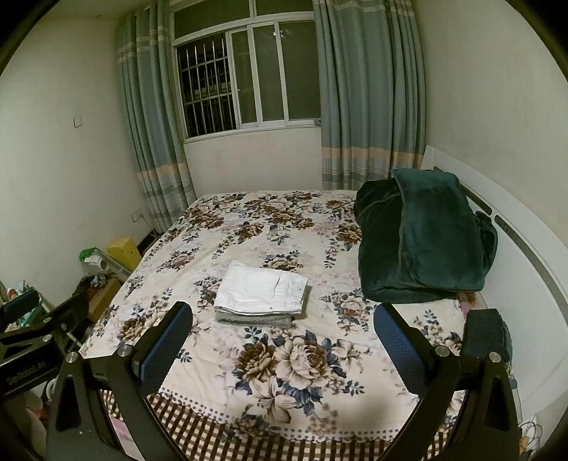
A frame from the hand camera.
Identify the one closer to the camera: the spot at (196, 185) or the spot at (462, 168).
The spot at (462, 168).

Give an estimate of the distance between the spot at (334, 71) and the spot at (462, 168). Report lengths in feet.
Around 3.7 feet.

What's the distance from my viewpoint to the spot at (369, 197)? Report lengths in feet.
Around 3.4 feet.

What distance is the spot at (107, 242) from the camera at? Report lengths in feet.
Around 5.2 feet.

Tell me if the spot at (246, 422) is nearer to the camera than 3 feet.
Yes.

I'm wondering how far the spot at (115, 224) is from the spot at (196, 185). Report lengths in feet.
Around 3.1 feet.

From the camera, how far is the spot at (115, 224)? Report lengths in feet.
Around 5.6 feet.

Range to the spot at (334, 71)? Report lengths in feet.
Around 4.1 feet.

